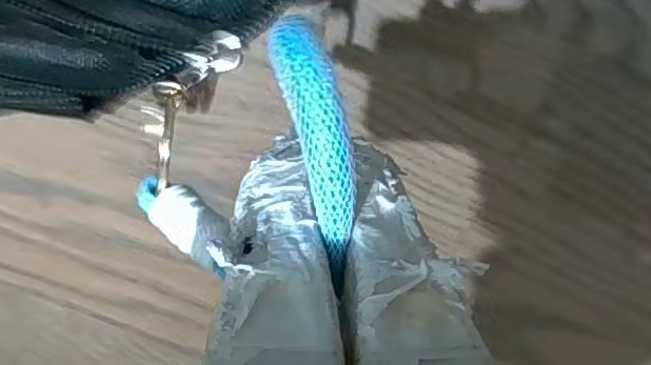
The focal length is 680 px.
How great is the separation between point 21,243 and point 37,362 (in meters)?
0.101

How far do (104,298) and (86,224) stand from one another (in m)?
0.055

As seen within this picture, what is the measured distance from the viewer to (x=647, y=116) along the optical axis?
1.032 ft

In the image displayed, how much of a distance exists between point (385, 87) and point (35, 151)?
191 millimetres

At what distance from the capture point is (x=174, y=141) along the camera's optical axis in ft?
1.118

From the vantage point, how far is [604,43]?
0.301 metres

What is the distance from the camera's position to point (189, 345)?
0.413 m

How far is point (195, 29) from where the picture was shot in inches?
5.75

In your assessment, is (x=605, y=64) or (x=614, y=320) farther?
(x=614, y=320)

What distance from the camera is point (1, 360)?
44.2 cm

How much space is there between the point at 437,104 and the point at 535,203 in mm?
72

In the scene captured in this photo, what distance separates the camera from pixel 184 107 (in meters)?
0.328

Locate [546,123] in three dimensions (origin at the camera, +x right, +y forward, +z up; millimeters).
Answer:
(100, 320, 27)

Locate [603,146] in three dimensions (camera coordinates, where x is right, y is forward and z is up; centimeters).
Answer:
(12.7, 32.4, 1.6)

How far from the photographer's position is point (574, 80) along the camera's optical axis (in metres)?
0.310

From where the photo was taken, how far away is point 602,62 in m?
0.305

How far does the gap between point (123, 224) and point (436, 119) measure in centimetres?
18.1

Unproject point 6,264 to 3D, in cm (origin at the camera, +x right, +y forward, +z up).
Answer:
(-19.8, 39.8, -5.1)

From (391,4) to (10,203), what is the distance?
241 millimetres
